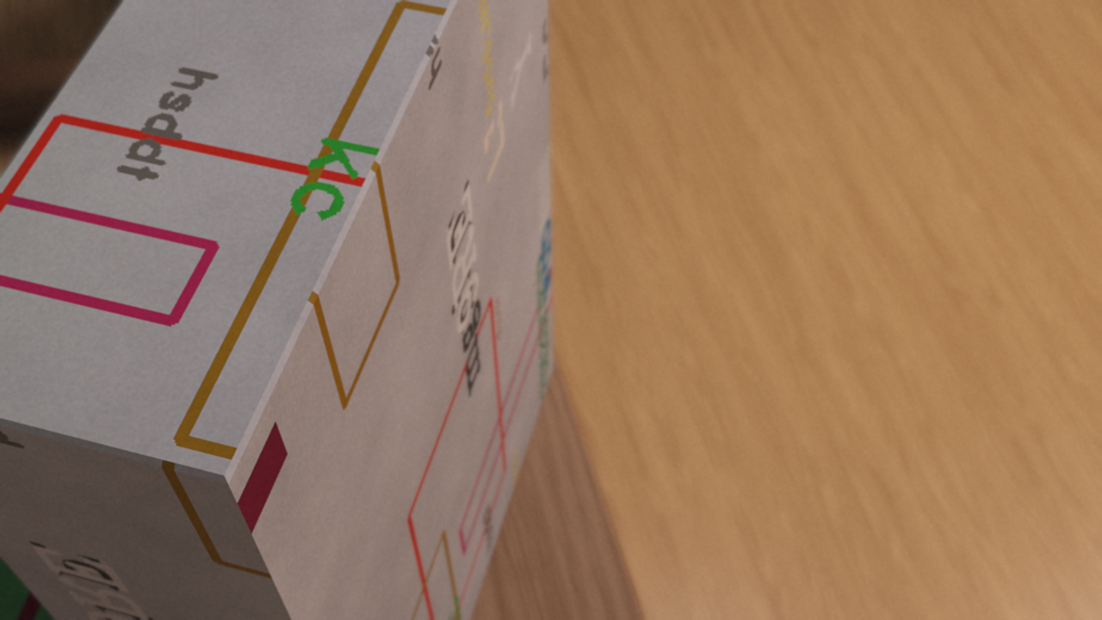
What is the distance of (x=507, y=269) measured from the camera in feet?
1.069

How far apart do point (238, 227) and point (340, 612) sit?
0.084 meters

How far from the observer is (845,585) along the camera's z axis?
1.032 metres

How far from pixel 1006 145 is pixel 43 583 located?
4.011 feet

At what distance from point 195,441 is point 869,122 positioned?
4.017ft

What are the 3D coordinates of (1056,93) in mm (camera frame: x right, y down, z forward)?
(532, -228, 1345)

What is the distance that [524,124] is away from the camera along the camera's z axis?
30.8cm

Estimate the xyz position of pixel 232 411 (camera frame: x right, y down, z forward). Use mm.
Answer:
(-45, 14, 181)

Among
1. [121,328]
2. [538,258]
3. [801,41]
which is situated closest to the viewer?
[121,328]

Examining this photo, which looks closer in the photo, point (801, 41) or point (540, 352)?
point (540, 352)

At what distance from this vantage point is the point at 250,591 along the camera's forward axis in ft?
0.687

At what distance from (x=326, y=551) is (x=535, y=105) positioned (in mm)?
134

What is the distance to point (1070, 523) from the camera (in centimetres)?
106.2

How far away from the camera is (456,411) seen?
30.4 cm

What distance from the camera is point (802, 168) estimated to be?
1288 millimetres

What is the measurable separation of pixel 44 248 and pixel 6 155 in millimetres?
329

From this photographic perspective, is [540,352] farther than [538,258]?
Yes

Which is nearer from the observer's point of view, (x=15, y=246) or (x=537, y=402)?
(x=15, y=246)

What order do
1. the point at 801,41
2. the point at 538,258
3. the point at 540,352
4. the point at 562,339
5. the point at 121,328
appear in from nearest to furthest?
1. the point at 121,328
2. the point at 538,258
3. the point at 540,352
4. the point at 562,339
5. the point at 801,41

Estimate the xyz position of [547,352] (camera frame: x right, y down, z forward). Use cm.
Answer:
(-0.1, 1.4, 41.8)

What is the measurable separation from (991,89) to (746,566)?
618mm

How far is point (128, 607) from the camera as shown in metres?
0.236

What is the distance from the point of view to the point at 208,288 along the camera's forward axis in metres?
0.194
